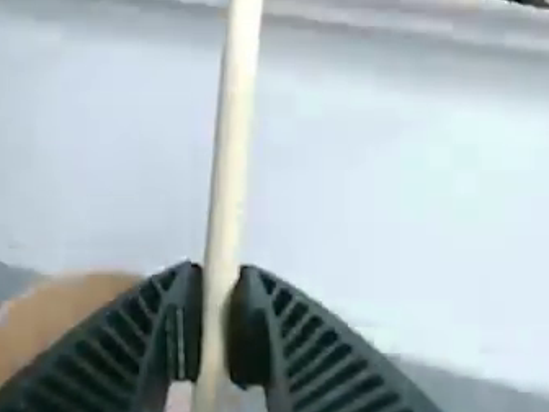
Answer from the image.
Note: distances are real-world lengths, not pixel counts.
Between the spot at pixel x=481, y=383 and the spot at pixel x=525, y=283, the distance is 0.079m.
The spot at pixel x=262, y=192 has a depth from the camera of 0.479m.
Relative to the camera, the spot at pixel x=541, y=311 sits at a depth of 0.469m.
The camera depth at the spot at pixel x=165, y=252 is 0.525m.
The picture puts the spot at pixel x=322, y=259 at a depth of 0.492m.
